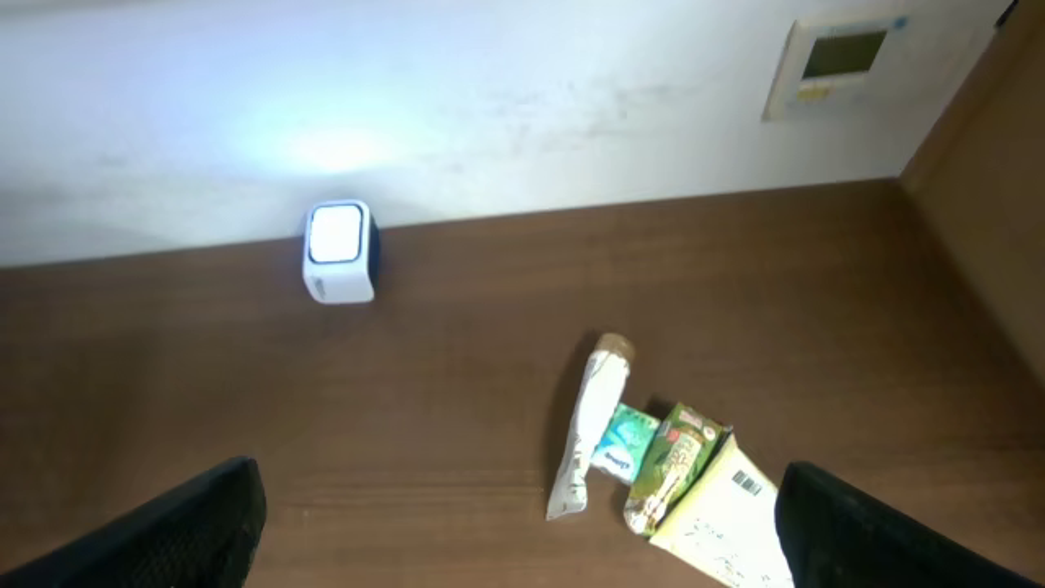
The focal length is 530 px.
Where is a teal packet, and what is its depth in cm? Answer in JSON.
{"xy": [629, 433], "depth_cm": 56.8}
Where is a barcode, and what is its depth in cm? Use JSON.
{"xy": [742, 479], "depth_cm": 50.4}
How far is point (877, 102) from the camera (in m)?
0.68
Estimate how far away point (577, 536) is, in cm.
54.4
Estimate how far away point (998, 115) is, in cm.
62.8
